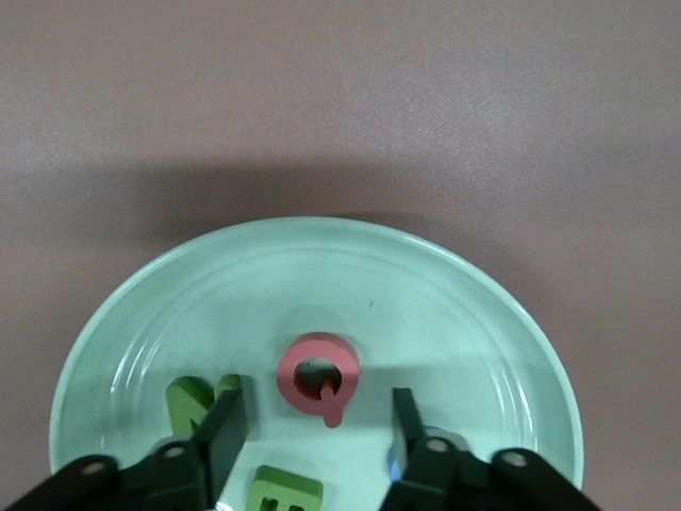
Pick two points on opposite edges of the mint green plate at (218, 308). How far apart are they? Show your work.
Actual size: about 17.2 cm
Edges: (66, 364), (560, 364)
Size in pixels = 560 - 66 = 494 px
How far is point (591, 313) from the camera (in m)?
0.164
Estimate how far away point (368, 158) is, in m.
0.153
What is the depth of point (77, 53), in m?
0.147
